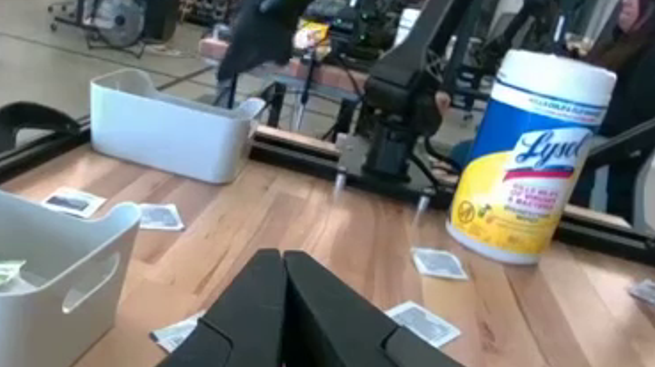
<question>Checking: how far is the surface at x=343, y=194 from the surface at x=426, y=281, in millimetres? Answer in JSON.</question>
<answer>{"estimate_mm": 199}</answer>
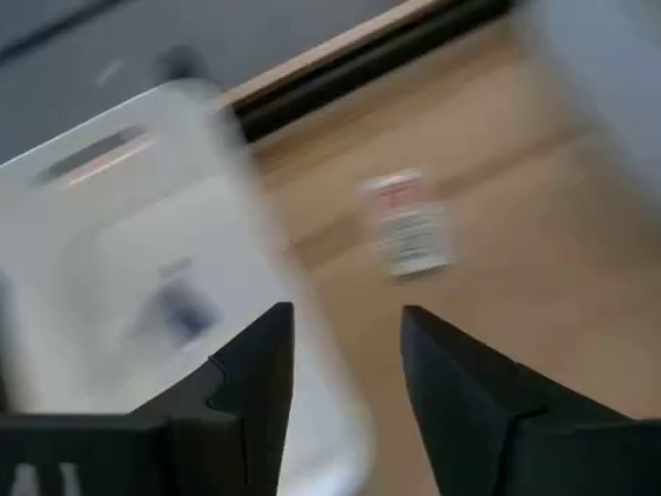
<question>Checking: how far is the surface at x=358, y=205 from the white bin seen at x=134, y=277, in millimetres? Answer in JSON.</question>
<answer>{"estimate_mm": 145}</answer>
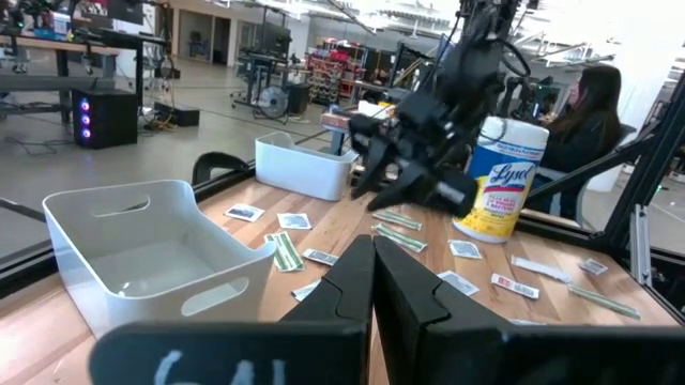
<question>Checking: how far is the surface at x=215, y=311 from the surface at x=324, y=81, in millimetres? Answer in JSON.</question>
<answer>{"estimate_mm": 4578}</answer>
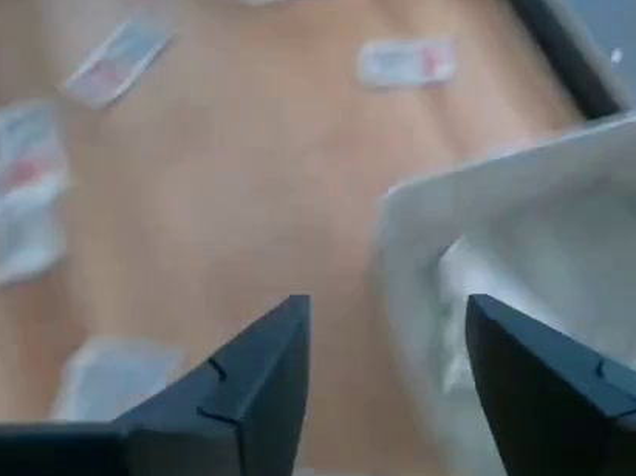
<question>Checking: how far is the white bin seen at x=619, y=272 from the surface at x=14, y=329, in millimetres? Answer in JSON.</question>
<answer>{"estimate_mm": 325}</answer>
